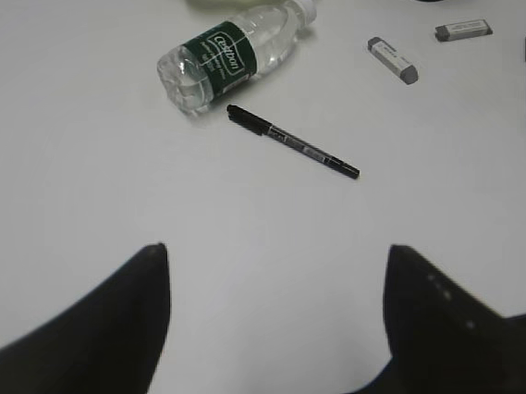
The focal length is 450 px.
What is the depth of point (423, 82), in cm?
46.4
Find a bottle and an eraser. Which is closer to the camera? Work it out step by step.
Bottle: at (248, 46), depth ≈ 42.7 cm
Eraser: at (381, 49), depth ≈ 47.7 cm
Depths: 42.7 < 47.7
Answer: bottle
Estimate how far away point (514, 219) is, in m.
0.38
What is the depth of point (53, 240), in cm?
37.2
